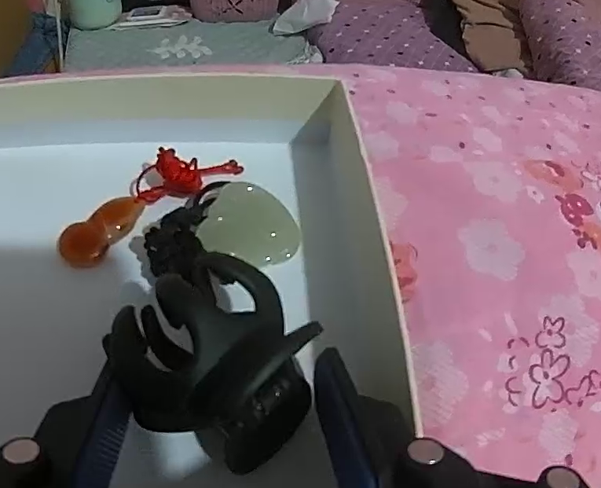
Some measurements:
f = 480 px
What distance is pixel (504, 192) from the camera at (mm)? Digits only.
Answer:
188
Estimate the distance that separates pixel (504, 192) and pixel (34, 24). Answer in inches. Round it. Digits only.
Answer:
40
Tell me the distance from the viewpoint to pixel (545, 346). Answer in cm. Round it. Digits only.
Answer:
15
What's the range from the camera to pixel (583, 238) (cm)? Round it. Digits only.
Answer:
18
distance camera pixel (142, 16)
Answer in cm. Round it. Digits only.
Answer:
86
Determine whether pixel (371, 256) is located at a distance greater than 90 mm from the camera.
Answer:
Yes.
